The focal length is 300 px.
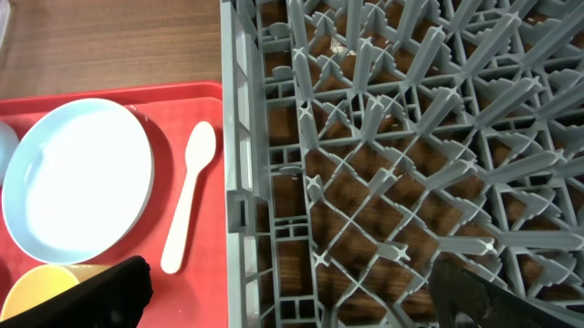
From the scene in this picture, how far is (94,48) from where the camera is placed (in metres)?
0.387

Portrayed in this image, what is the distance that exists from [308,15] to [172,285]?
0.320 metres

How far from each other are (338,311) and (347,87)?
8.52 inches

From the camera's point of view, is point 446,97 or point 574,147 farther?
point 574,147

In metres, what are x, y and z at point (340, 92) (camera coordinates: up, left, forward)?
(0.071, -0.052, 0.299)

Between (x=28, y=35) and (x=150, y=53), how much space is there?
0.650ft

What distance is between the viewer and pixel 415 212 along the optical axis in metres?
0.270

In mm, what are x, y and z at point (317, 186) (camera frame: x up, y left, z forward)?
(-19, -23, 240)

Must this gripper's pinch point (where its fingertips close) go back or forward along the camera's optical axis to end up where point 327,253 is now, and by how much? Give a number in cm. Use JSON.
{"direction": "forward", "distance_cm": 17.5}

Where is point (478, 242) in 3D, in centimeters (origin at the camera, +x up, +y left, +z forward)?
(-6.1, -14.4, 22.3)

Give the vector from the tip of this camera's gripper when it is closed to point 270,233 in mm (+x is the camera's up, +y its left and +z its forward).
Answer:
(-33, 18, 190)

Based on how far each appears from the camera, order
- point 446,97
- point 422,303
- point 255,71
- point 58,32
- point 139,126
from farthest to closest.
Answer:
1. point 58,32
2. point 139,126
3. point 255,71
4. point 422,303
5. point 446,97

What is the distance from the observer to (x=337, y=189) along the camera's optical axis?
29.1 cm

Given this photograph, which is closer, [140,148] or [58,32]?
[140,148]

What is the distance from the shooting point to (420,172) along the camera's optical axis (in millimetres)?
283

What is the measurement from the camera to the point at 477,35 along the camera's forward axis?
0.968 feet

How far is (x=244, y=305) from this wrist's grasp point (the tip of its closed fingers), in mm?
119

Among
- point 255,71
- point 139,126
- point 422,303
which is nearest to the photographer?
point 422,303

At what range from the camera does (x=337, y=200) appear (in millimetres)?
288

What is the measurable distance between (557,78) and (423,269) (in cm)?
21.3

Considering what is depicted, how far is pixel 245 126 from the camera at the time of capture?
0.247 m

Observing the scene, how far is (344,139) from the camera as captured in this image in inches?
11.36

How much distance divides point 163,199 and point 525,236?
0.333 m

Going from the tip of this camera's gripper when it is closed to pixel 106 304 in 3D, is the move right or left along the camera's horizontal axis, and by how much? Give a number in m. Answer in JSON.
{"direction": "left", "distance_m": 0.046}

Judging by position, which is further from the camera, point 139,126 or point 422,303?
point 139,126

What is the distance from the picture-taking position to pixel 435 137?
0.914 feet

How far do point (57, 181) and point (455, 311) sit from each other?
412mm
